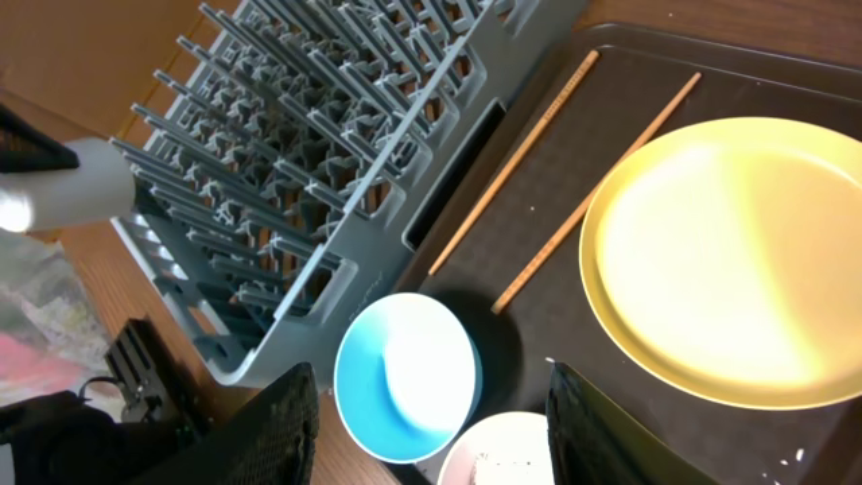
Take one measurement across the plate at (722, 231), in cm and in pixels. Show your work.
Real span ≈ 18.3 cm
Opposite edges: (721, 120), (721, 402)
Span in the image = 402 − 120 = 282 px
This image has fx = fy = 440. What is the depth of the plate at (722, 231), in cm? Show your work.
Distance = focal length × real span ÷ span in the image = 440 × 18.3 ÷ 282 = 28.6 cm
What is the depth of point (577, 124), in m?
0.36
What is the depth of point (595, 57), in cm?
37.1
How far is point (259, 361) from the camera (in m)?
0.33
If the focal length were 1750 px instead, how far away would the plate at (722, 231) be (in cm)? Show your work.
Distance = focal length × real span ÷ span in the image = 1750 × 18.3 ÷ 282 = 113.6 cm
